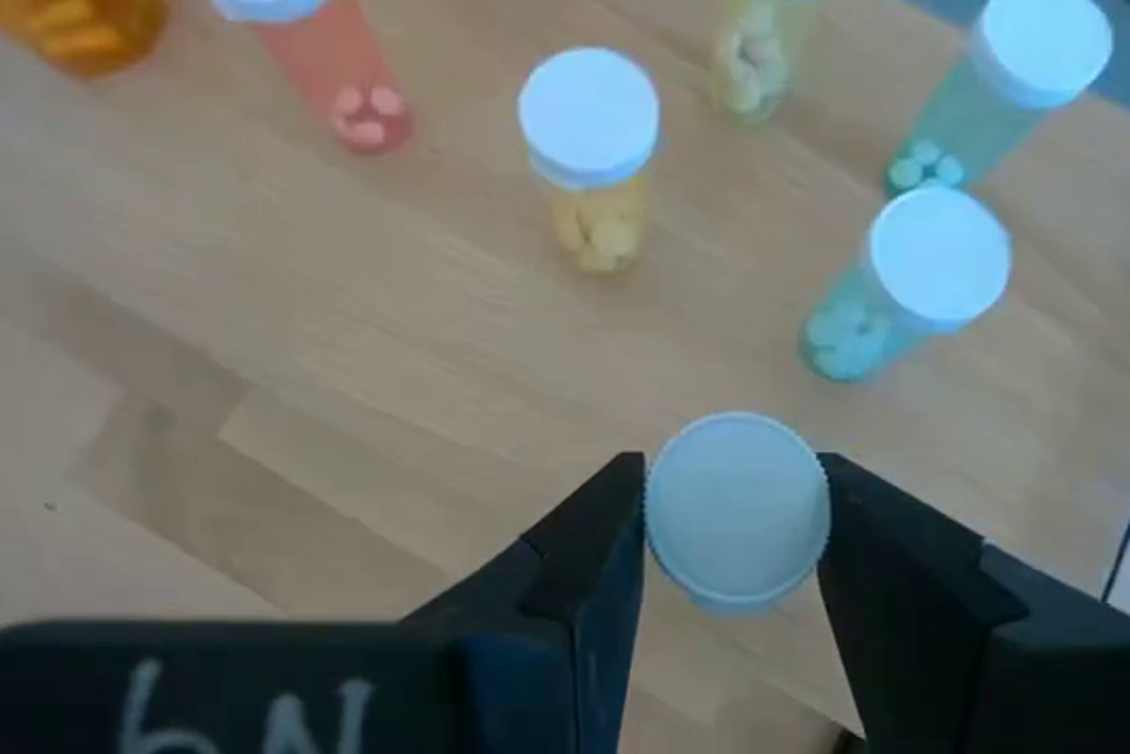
Operator: What's the minimum gripper opening that fits around the white cap at (586, 97) (millimetres)? Number only.
Robot: 26
